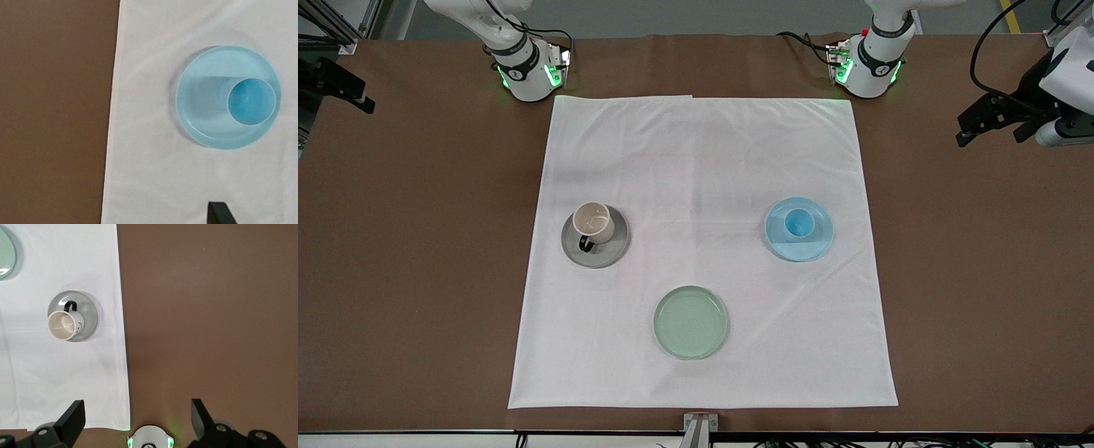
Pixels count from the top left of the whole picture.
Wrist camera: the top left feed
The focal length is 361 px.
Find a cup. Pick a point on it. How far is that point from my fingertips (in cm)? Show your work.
Where the fingertips would meet: at (100, 221), depth ≈ 16.4 cm
Cup: at (251, 102), depth ≈ 59.9 cm
Ahead = object depth - fingertip depth = 59.9 - 16.4 = 43.5 cm
Right of the fingertips ≈ 22.3 cm
Down from the fingertips ≈ -3.4 cm
Distance = √(ahead² + right² + down²) = √(43.5² + 22.3² + (-3.4)²) = 49.0 cm
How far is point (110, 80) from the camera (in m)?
0.638
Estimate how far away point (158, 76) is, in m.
0.637
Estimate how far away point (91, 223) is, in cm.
67.9
